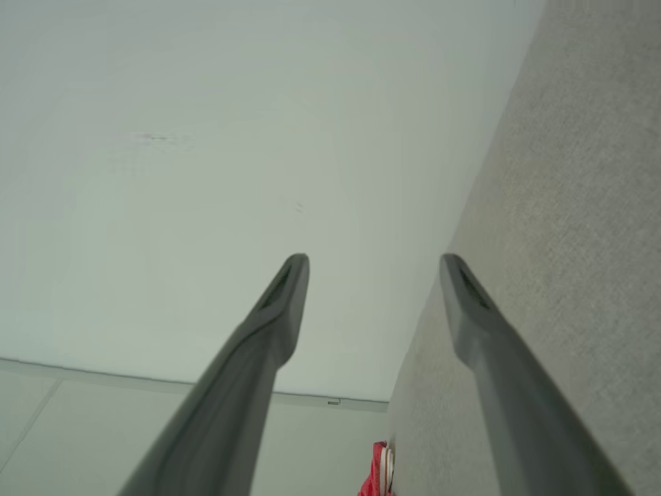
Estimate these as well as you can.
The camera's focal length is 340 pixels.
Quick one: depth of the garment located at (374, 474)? 54.7 cm
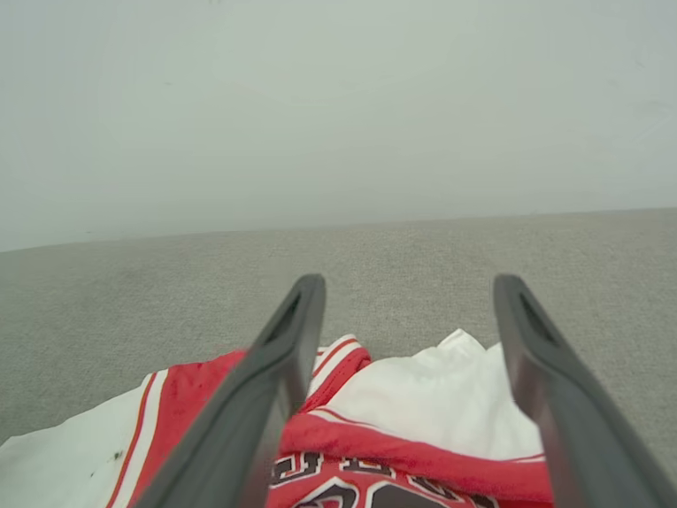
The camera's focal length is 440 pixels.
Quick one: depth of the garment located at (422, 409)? 24.0 cm
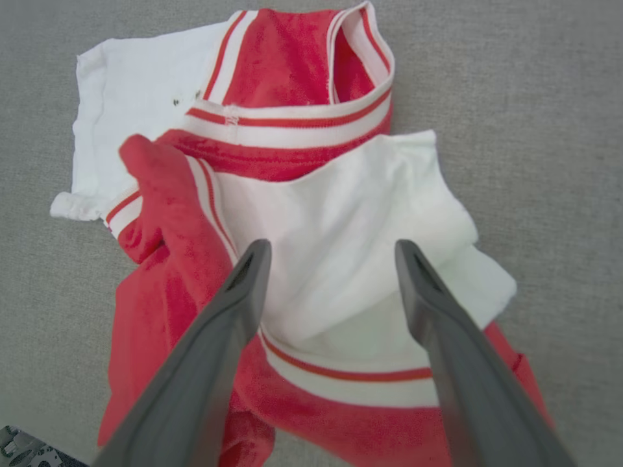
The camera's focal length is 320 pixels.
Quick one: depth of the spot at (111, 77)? 22.3 cm
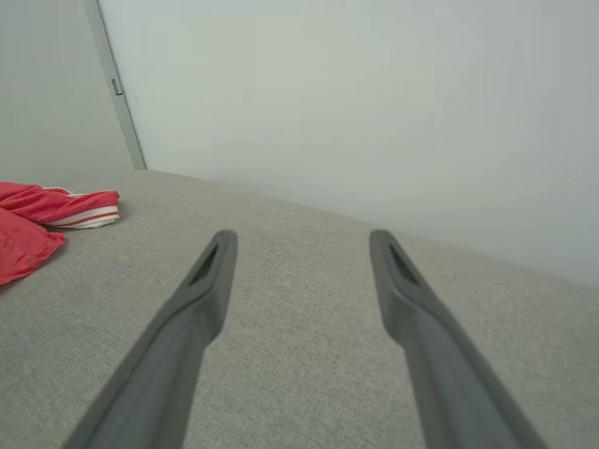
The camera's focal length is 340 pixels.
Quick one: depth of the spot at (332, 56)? 49.8 cm
